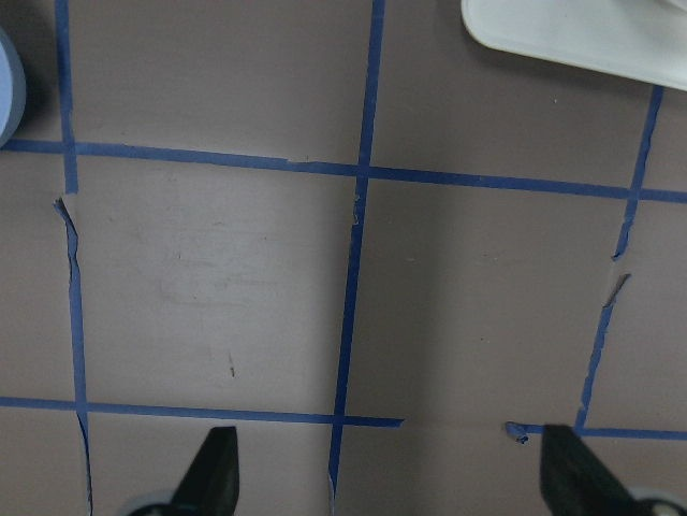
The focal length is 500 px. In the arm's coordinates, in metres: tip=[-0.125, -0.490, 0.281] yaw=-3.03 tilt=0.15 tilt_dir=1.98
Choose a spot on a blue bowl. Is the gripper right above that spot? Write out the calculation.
Blue bowl: pixel (13, 83)
Where the gripper would land: (345, 243)
Error right in the picture ≈ -0.239 m
Error up in the picture ≈ 0.132 m
Picture right, in the arm's axes = (cos(yaw), sin(yaw)) = (cos(-3.03), sin(-3.03)) = (-0.994, -0.111)
Picture up, in the arm's axes = (-sin(yaw), cos(yaw)) = (0.111, -0.994)
Move = error right · picture right + error up · picture up = -0.239 · (-0.994, -0.111) + 0.132 · (0.111, -0.994) = (0.252, -0.105) m
Target = tip + move = (-0.125, -0.490) + (0.252, -0.105) = (0.127, -0.595) m
Length of the move = √(0.252² + (-0.105)²) = 0.273 m
Lined up (within 0.02 m)? 0.273 ≥ 0.02, so no
